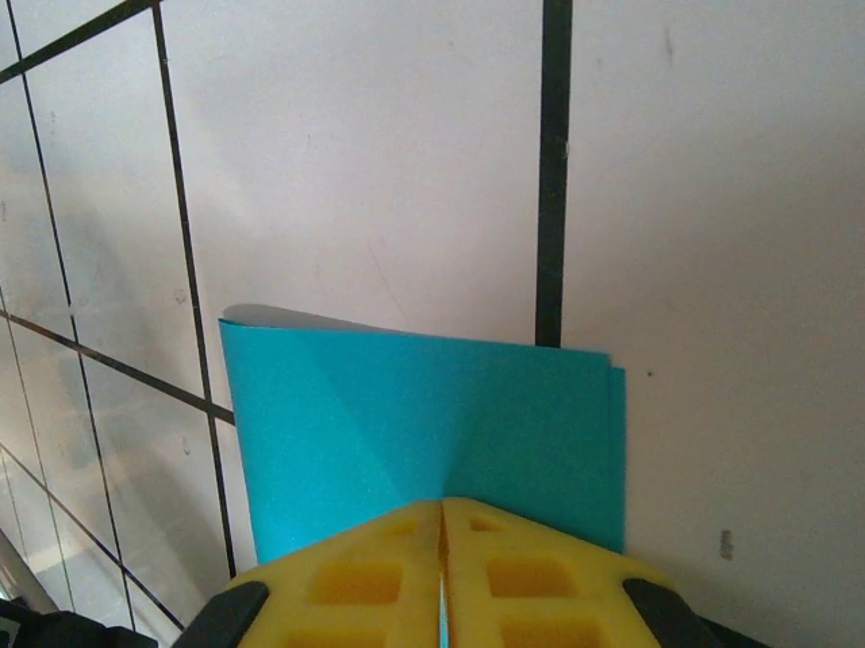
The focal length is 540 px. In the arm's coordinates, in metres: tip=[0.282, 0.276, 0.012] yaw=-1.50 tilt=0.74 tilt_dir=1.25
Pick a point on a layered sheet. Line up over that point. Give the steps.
Layered sheet: pixel (406, 412)
Going straight down, the gripper lands at: (450, 522)
Error right in the image ≈ -0.009 m
Error up in the image ≈ 0.019 m
Image right, in the arm's axes = (cos(yaw), sin(yaw)) = (cos(-1.50), sin(-1.50)) = (0.071, -0.997)
Image up, in the arm's axes = (-sin(yaw), cos(yaw)) = (0.997, 0.071)
Move = error right × image right + error up × image up = -0.009 × (0.071, -0.997) + 0.019 × (0.997, 0.071) = (0.018, 0.010) m
Goal = tip + move = (0.282, 0.276) + (0.018, 0.010) = (0.300, 0.286) m
Distance to move = √(0.018² + 0.010²) = 0.021 m
Lined up to begin with (within 0.02 m)? 0.021 ≥ 0.02, so no
